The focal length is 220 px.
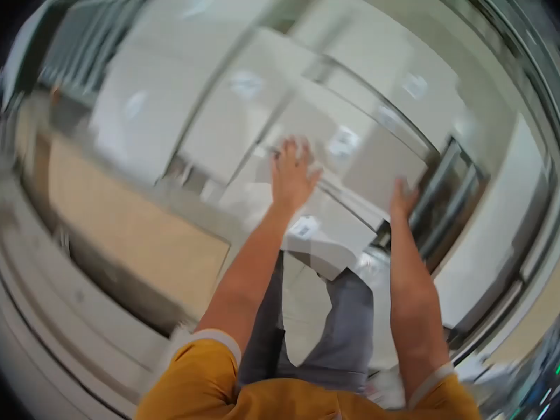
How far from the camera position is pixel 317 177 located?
0.530 m

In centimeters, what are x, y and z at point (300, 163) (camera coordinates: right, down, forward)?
(5.2, -11.5, 52.7)

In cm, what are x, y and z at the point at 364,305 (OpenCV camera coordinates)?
(24.3, 27.8, 54.6)

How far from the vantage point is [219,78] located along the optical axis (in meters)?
0.487

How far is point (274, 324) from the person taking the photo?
475 millimetres

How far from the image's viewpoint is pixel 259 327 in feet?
1.437

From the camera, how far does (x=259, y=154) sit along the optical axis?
0.563 meters

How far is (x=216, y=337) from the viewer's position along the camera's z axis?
9.39 inches

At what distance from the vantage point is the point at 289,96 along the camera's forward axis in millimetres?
515

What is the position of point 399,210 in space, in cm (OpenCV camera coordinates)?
(29.7, 0.0, 47.6)

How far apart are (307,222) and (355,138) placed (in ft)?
0.903

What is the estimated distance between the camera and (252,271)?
1.216 ft

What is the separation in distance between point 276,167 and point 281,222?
0.153 meters

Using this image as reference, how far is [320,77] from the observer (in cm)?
50.1
